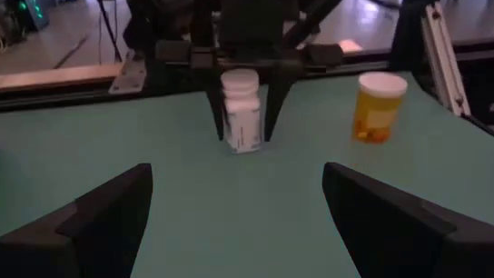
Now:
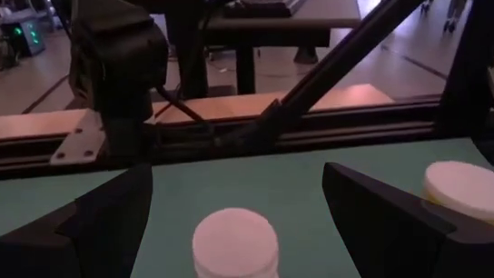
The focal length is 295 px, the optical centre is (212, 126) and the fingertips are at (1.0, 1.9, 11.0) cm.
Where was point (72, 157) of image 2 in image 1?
[124, 89]
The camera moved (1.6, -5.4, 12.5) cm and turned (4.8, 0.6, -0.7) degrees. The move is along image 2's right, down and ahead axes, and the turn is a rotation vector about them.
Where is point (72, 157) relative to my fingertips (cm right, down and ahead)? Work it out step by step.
In image 1: (124, 89)
Lens distortion: small
Without the rotation = (124, 89) rotated by (-4.8, -0.6, 0.7) degrees = (122, 113)
Shift in x = 122 - 72 = 50 px
Pixels from centre = 122 - 212 = -90 px
Depth = (focal length * move right - pixels from centre * move ahead) / shift = (295 * 1.6 - (-90) * 12.5) / 50 = (472 - (-1125)) / 50 = 1597 / 50 = 31.9 cm
Right of the camera = (x - centre x) * depth / focal length = (72 - 212) * 31.9 / 295 = -15.1 cm
Down from the camera = (y - centre y) * depth / focal length = (157 - 126) * 31.9 / 295 = 3.4 cm
Offset = (right, down, depth) - fingertips = (-15.1, 3.4, 31.9) - (1.0, 1.9, 11.0) = (-16.1, 1.5, 20.9) cm
Between the fingers? no
